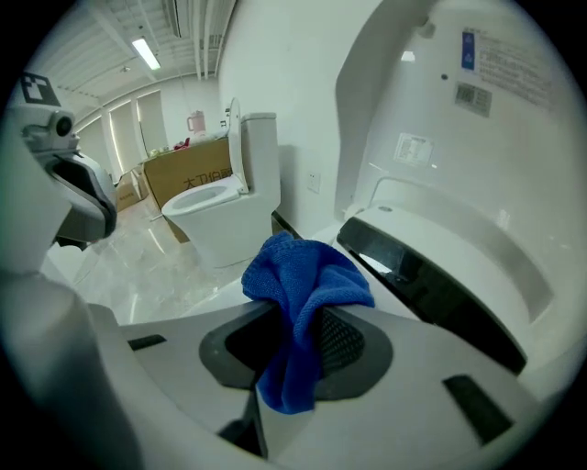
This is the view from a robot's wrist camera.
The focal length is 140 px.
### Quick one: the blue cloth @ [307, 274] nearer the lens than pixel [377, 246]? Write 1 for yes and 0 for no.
1

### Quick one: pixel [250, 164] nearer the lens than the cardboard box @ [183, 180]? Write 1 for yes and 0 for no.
1

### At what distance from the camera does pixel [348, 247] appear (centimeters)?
17.0 centimeters

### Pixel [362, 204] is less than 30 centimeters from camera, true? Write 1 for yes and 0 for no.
1

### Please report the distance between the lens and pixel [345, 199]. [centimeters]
22.6 centimeters

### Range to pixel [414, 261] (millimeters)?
116 millimeters

